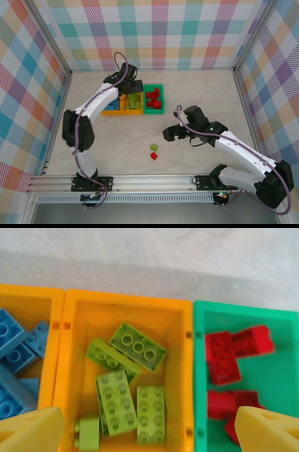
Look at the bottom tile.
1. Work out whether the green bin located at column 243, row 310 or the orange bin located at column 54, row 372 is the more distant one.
the green bin
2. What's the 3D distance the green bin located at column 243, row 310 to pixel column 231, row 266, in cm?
about 13.1 centimetres
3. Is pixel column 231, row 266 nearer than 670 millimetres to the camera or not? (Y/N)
Y
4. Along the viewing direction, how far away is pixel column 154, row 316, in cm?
about 21.2 centimetres
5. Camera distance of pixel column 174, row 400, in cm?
about 20.0 centimetres
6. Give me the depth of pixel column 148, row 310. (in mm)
about 198 millimetres
